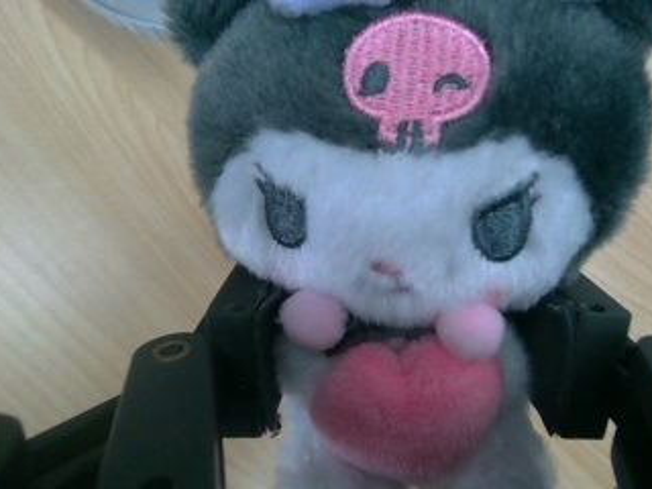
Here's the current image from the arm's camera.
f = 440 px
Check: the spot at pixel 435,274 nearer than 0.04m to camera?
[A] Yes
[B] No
B
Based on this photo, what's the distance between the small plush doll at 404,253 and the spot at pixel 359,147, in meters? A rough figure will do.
0.02m
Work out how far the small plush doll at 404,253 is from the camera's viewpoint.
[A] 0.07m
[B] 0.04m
A
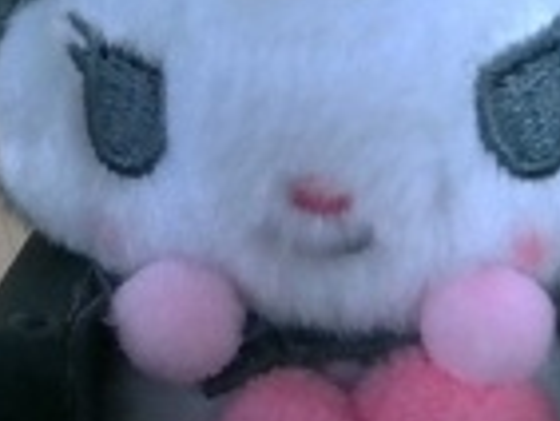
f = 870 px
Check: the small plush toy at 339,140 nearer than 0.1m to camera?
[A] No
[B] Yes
B
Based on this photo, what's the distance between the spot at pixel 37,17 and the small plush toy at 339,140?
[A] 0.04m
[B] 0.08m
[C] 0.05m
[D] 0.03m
D
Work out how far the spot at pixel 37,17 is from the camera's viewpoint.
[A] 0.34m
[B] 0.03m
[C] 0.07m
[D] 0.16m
C
